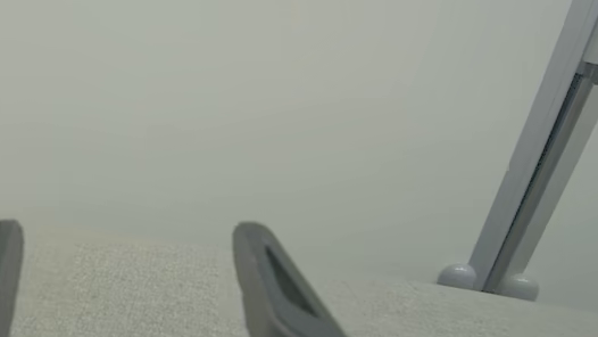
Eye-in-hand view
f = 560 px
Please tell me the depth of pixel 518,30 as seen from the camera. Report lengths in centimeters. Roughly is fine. 63
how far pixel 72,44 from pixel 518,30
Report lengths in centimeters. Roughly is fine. 47
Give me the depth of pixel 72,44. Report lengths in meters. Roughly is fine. 0.61
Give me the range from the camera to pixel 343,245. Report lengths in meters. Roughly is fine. 0.71
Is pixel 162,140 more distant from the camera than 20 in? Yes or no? yes
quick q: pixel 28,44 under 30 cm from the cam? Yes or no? no
